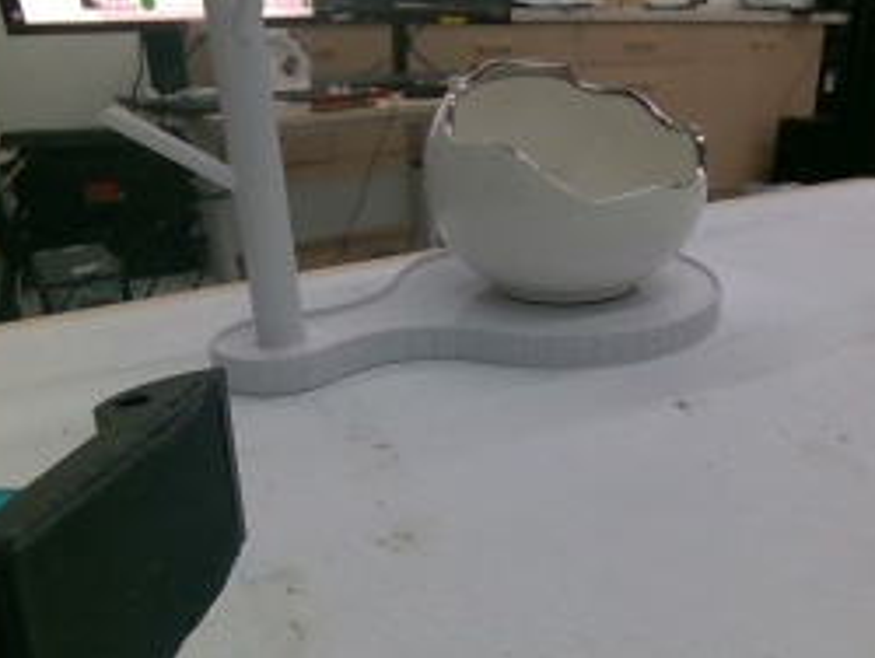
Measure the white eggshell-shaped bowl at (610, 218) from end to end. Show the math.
True size: about 12.3 cm
Edges: (431, 138), (685, 239)
Size in the image = sqrt((685 - 431)^2 + (239 - 138)^2) = 273 px
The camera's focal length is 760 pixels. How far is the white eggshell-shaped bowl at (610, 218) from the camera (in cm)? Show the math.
Depth = focal length * true size / size in the image = 760 * 12.3 / 273 = 34.2 cm
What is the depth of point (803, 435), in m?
0.272
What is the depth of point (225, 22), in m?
0.270
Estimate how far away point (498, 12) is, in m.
1.927
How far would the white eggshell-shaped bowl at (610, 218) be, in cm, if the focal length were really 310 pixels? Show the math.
Depth = focal length * true size / size in the image = 310 * 12.3 / 273 = 14.0 cm
